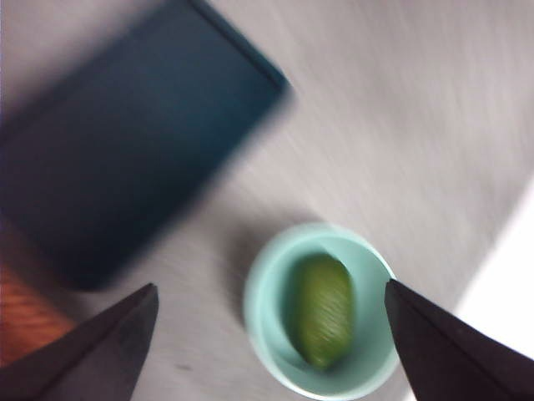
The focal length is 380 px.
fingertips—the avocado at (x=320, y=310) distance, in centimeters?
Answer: About 18.0 centimeters.
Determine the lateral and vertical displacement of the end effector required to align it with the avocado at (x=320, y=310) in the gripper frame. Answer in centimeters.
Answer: 3.6 centimeters right, then 11.0 centimeters down.
